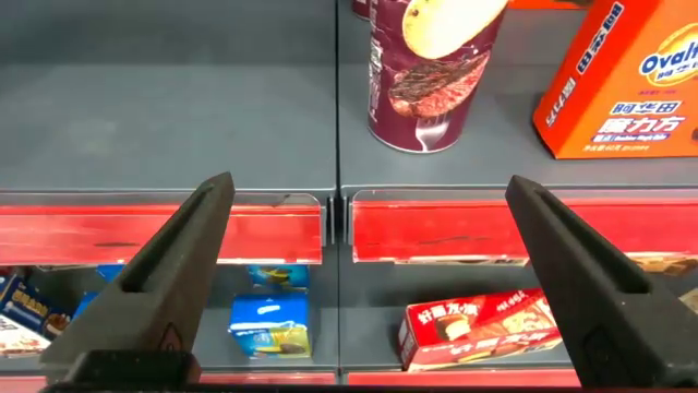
What is the distance between the camera and the spot at (191, 46) in inches? Roughly is fine. Number only. 12
Give me the depth of the spot at (553, 236). I need it in inches. Roughly is fine. Number only. 4
Does the spot at (80, 276) appear closer to the camera than the spot at (614, 179) in this picture? Answer yes or no. no
The spot at (76, 295) or the spot at (165, 298), farther from camera? spot at (76, 295)
Estimate the distance between the camera and the spot at (554, 296). I need it in inches. Roughly is fine. Number only. 4
Straight-line distance, the spot at (191, 46) to the spot at (80, 276) in inches? Roughly is fine. Number only. 20
